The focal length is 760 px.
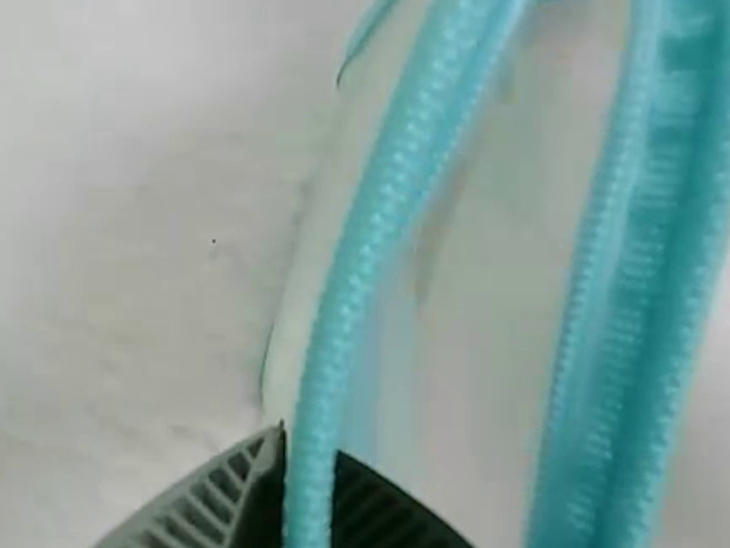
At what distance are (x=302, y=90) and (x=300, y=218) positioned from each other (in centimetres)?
5.1

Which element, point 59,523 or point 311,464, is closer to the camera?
point 311,464

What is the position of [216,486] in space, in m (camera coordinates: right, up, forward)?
(-0.023, -0.033, 0.118)

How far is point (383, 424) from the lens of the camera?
26.3 cm

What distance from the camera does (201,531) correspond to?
10.5cm

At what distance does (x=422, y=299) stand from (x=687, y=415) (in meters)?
0.106

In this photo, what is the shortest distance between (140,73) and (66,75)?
3.3 cm

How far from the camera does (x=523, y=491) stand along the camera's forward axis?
259 millimetres

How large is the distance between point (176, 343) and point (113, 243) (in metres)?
0.049

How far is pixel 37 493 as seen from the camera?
1.013 ft

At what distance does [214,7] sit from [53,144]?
0.089m

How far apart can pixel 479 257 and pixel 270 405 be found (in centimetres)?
10.0

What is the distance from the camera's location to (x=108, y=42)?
0.317 meters

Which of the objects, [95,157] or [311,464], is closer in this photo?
[311,464]

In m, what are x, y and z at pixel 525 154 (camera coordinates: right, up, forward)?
(0.054, 0.040, 0.262)

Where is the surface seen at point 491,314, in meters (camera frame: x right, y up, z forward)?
(0.043, -0.014, 0.262)

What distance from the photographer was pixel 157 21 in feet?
1.034

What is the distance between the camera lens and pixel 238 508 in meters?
0.111

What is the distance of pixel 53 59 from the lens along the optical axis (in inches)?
12.60

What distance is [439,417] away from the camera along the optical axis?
26.3 centimetres
